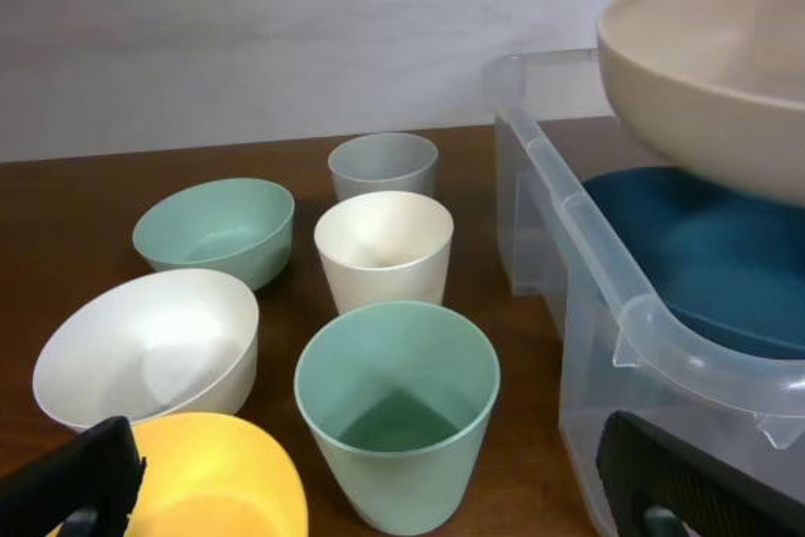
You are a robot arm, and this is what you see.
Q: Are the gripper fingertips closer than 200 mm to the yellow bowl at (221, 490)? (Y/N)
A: Y
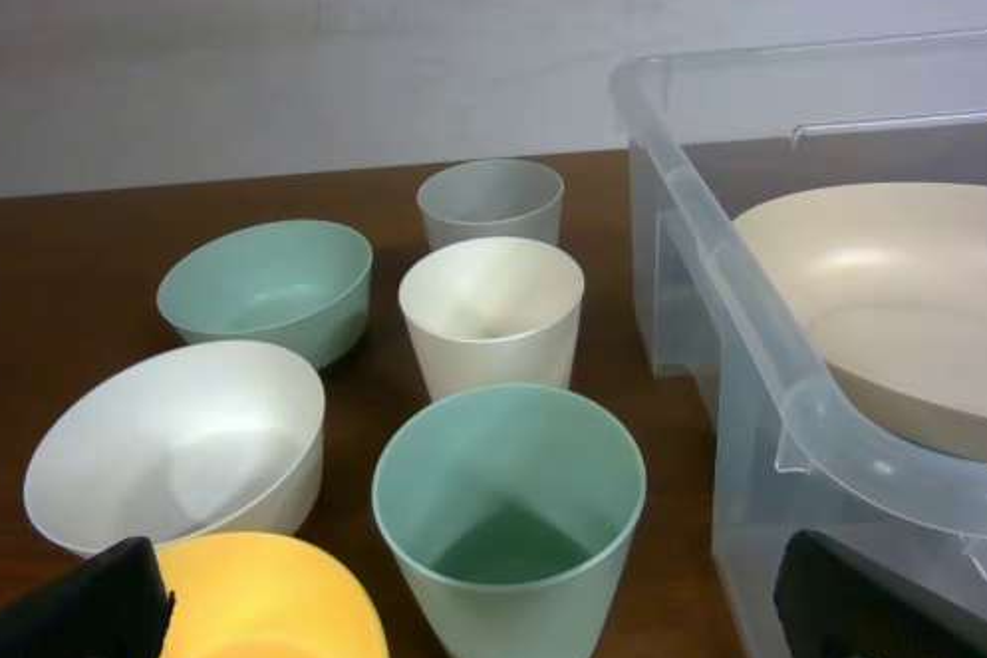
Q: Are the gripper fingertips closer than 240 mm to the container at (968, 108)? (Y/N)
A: N
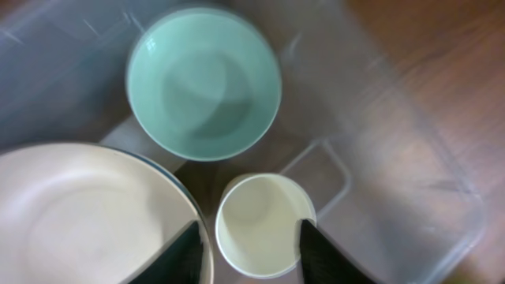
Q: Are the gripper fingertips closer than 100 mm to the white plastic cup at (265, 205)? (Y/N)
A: N
